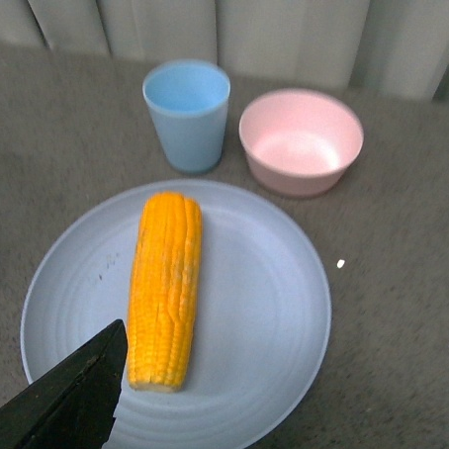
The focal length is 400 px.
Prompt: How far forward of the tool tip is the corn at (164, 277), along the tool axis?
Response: Looks like 152 millimetres.

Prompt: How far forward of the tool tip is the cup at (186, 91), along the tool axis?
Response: Looks like 332 millimetres.

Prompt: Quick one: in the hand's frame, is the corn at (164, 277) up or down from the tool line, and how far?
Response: Move the gripper 91 millimetres down.

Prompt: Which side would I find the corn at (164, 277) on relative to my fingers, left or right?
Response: Left.

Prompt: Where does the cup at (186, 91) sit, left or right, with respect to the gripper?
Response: Easy: left.

